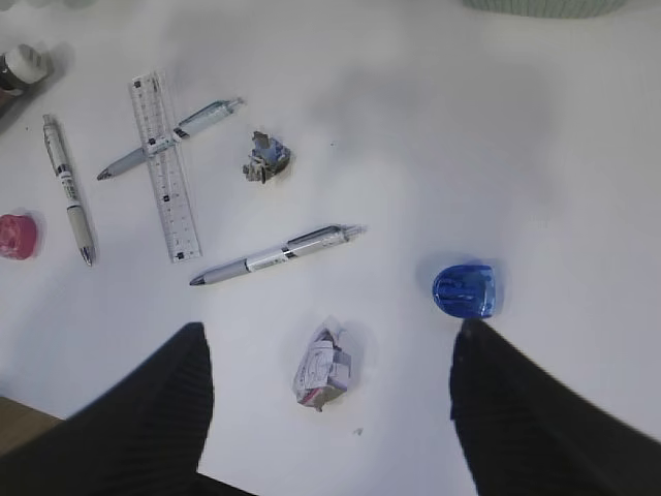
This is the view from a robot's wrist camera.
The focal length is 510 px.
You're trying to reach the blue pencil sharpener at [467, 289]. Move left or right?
right

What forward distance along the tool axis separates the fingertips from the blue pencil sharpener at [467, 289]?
About 18.9 cm, forward only.

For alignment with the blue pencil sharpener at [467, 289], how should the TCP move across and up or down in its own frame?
The gripper should go 9.7 cm right and 10.5 cm down.

